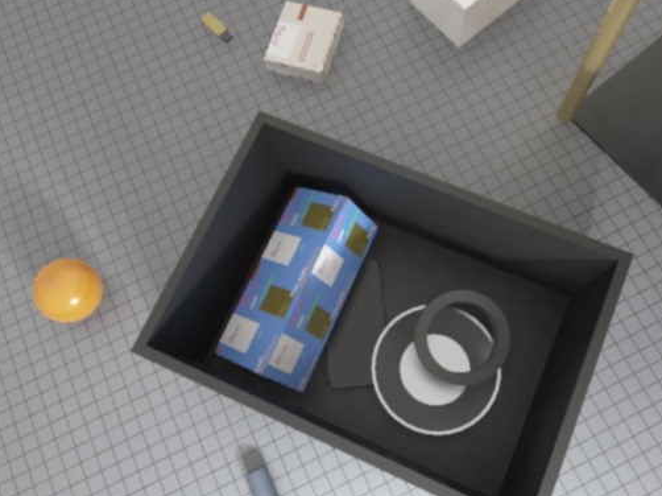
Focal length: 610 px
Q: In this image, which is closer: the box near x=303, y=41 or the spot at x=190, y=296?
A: The spot at x=190, y=296.
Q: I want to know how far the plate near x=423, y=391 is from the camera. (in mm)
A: 680mm.
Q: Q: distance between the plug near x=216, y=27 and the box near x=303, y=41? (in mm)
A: 130mm.
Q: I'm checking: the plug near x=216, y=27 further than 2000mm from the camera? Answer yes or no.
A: No.
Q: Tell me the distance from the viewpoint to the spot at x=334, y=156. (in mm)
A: 611mm.
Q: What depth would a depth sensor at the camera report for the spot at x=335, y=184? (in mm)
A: 689mm.
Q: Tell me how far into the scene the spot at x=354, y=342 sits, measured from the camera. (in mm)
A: 700mm.
